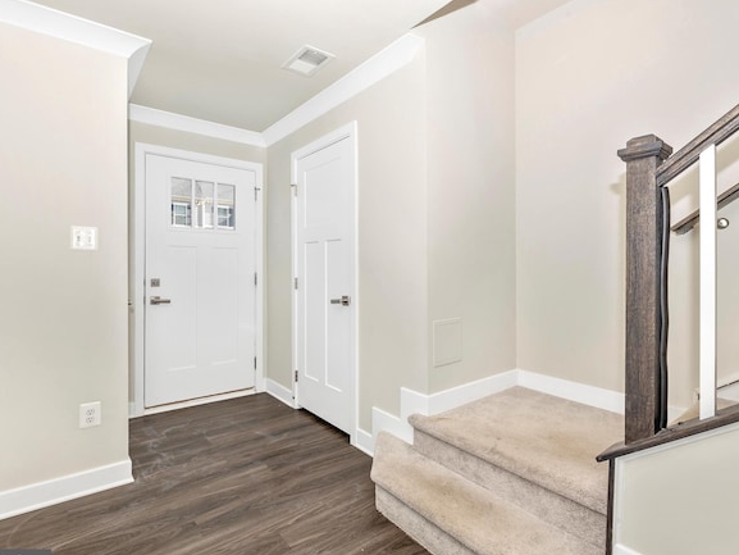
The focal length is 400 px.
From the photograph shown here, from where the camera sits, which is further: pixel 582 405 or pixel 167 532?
pixel 582 405

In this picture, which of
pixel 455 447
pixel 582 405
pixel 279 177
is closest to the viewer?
pixel 455 447

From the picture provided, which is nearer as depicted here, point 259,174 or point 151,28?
point 151,28

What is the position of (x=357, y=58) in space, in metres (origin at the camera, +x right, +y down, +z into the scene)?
(-0.07, -1.33, 2.39)

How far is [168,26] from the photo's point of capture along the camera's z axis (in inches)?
81.0

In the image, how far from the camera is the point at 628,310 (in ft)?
4.35

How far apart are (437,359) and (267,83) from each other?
216 cm

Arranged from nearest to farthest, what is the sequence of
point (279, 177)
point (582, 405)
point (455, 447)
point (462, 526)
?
point (462, 526), point (455, 447), point (582, 405), point (279, 177)

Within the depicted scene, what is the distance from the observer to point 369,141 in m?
2.50

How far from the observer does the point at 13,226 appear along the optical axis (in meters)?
1.88

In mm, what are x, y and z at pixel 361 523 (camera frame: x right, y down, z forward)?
(-37, 1147, 1862)

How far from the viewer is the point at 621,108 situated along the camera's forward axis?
2.17 meters

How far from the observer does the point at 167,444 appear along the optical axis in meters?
2.65

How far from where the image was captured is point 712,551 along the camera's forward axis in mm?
1122

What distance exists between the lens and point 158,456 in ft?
8.10

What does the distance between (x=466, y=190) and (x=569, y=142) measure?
2.22 feet

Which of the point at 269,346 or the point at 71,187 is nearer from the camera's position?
the point at 71,187

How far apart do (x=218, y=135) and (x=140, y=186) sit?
0.82m

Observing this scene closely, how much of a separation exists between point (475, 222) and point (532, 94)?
95 centimetres

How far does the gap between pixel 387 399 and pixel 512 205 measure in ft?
4.90

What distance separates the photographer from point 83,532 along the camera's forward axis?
1.78m

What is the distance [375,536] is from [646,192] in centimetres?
173

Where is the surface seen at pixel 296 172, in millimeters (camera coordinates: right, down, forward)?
(-602, -865, 3242)
